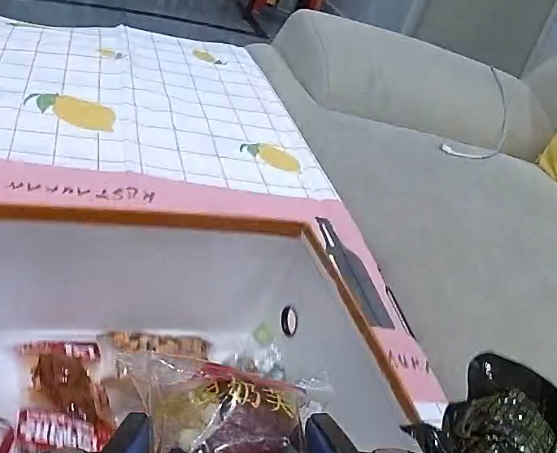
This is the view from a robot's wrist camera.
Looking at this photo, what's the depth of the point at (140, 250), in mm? roughly 396 millimeters
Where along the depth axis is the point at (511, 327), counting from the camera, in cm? roughly 64.0 centimeters
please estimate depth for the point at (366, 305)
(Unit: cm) roughly 56.9 centimeters
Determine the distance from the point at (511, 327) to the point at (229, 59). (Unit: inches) roughly 25.8 inches
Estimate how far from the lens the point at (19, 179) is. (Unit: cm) roughly 55.9 centimeters
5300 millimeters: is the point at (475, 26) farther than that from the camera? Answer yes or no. no
